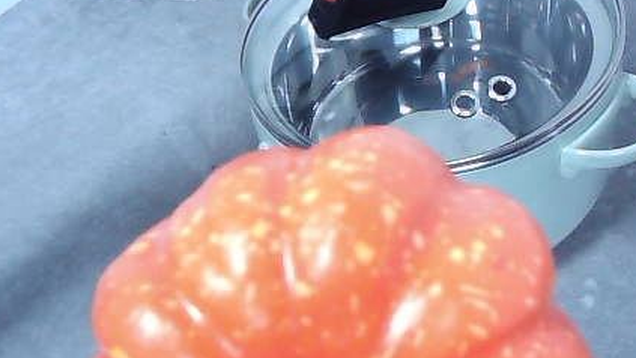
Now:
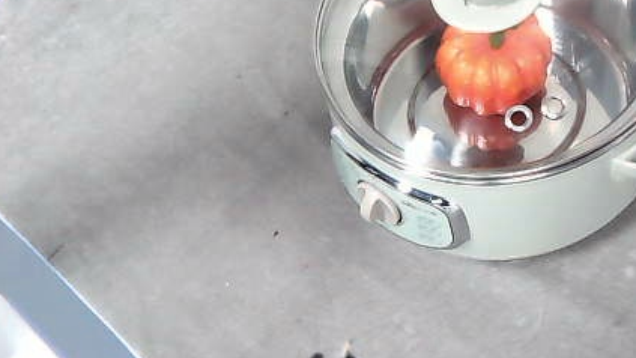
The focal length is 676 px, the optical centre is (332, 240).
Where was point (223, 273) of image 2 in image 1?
hidden
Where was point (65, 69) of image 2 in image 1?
out of view
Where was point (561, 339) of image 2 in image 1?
out of view
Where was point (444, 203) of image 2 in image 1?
hidden
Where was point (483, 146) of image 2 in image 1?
hidden
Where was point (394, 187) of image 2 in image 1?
hidden
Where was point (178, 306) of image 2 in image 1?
out of view
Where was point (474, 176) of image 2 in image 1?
hidden
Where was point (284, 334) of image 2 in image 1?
out of view
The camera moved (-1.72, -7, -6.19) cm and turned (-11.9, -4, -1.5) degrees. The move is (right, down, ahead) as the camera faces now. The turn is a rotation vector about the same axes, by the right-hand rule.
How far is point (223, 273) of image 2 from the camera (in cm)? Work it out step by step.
Match in image 1: hidden, so can't triangulate
Estimated depth ≈ 57.6 cm
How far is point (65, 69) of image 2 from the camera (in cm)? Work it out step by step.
Match in image 1: out of view, so can't triangulate
Estimated depth ≈ 71.9 cm
